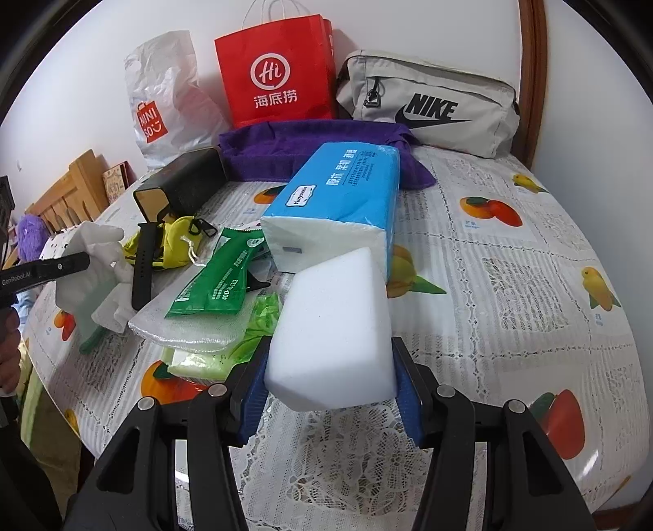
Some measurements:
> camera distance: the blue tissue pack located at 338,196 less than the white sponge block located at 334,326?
No.
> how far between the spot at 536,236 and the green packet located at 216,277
32.1 cm.
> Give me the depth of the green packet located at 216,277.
15.9 cm.
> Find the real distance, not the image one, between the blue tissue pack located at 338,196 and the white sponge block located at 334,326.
10.1 cm.
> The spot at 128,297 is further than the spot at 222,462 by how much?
13.1 cm.
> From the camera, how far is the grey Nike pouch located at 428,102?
34.1 cm.
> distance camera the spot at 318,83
38.9 cm.
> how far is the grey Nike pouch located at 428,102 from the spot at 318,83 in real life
21.8 cm.
